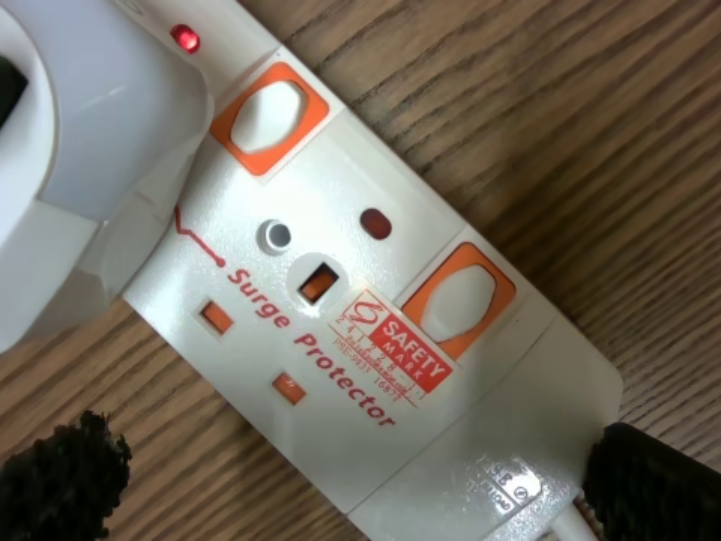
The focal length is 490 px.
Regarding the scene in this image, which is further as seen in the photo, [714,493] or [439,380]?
[439,380]

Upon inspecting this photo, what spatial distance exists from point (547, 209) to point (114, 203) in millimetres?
93

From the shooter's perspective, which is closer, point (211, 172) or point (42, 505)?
point (42, 505)

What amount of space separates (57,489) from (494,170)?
4.19 inches

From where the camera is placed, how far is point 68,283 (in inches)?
3.32

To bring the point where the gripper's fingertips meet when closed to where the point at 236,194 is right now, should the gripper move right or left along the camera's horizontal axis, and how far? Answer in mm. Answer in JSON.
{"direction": "left", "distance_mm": 26}

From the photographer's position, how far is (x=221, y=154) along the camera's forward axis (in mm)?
100

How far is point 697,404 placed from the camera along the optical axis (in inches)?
4.64

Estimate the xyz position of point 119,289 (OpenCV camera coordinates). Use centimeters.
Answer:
(-5.3, 0.4, 10.7)

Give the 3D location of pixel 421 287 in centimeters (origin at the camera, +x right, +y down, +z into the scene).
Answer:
(1.2, 0.3, 9.9)

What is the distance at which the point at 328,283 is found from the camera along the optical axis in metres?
0.101

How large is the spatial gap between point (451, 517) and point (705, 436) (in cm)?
6.9

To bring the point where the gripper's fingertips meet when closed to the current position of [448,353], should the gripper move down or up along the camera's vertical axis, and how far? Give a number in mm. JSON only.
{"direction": "up", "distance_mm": 18}

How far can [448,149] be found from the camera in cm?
11.8

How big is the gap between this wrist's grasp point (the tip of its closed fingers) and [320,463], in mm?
18

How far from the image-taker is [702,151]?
0.357ft

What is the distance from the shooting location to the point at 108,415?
14.5 centimetres

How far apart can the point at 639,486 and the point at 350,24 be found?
0.114 m

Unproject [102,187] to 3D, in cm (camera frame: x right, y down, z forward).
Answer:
(-4.0, -1.3, 7.6)

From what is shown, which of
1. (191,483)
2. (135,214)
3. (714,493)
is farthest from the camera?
(191,483)

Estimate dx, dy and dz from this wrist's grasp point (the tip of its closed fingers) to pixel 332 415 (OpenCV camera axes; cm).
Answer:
(-0.6, -0.3, 1.0)

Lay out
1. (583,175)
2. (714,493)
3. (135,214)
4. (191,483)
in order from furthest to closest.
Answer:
(191,483) > (583,175) > (135,214) > (714,493)

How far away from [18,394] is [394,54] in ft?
0.487

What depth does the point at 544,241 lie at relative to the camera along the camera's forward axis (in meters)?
0.117

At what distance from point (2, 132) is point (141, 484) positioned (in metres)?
0.115

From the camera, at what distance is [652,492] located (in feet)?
0.255
